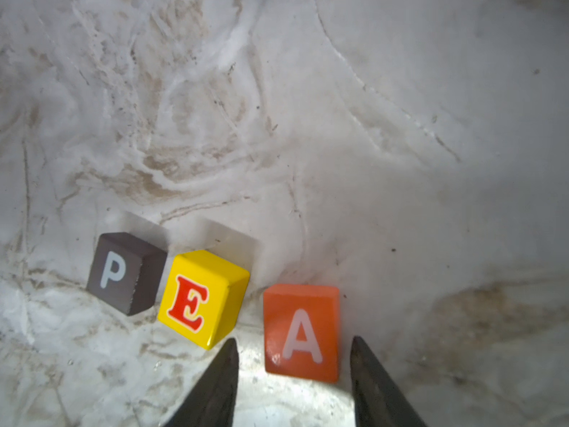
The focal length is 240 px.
1. Find the distance between pixel [196, 185] and the camera. I need it in centimetres.
roughly 12.6 cm
2. Find the distance between pixel [527, 132] and the camera. I need it in centimetres.
roughly 8.3 cm
3. Report the depth value at pixel [330, 175]. I need it in centimetres.
roughly 10.5 cm
4. Find the depth of pixel [281, 339]. I need it in centimetres.
roughly 9.5 cm
5. Distance of pixel [107, 98] from the lens (centimetres)?
roughly 14.7 cm
6. I'm checking: pixel [369, 316] further than 6 cm from the camera? Answer yes or no.
yes
7. Find the real distance, not the image one, between pixel [369, 316] and pixel [527, 132]. I need it in centimetres.
roughly 8.6 cm
